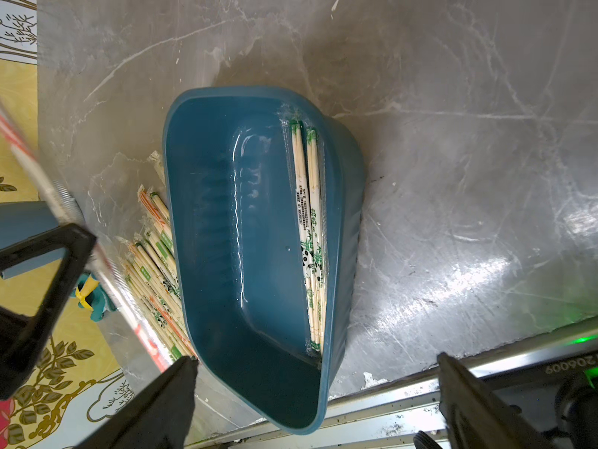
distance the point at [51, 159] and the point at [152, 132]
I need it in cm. 38.9 centimetres
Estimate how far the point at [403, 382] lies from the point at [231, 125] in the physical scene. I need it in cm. 25.8 centimetres
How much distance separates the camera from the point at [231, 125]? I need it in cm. 22.6 centimetres
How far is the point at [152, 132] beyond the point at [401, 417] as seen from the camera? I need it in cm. 9.9 centimetres
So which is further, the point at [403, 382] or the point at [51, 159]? the point at [51, 159]
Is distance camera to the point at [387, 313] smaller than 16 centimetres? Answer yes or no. no
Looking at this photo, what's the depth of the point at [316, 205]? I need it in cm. 21.0 centimetres
